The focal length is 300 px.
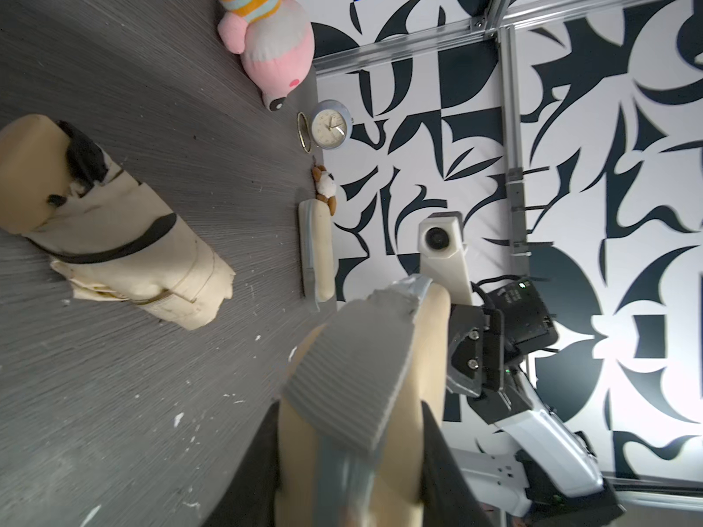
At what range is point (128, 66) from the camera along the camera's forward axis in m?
0.22

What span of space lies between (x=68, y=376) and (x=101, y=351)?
21 millimetres

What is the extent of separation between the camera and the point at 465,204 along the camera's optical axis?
0.74 meters

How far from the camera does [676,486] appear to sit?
698mm

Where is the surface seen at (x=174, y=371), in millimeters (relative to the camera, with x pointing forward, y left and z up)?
(251, 153, -87)

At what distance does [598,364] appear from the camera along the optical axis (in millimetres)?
708

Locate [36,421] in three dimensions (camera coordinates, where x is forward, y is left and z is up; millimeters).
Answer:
(158, 174, -82)

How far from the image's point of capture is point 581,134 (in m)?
0.67

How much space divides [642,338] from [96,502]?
0.94 m

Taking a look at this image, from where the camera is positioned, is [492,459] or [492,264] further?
[492,264]

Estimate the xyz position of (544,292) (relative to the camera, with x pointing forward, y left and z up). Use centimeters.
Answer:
(71.8, -45.2, -6.3)

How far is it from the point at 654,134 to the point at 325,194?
703mm

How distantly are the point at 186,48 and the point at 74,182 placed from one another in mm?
218

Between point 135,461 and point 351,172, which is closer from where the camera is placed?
point 135,461

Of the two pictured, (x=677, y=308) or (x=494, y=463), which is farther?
(x=677, y=308)

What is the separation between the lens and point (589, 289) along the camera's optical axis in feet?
2.28

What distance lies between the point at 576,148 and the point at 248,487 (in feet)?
2.79

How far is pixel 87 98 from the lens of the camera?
190 mm

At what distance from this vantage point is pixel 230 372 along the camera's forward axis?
1.077 feet

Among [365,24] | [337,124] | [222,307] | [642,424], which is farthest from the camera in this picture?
[642,424]

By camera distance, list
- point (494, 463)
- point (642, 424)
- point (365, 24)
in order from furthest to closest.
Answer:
point (642, 424), point (365, 24), point (494, 463)

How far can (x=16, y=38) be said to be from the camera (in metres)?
0.15

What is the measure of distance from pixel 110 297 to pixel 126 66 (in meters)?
0.17
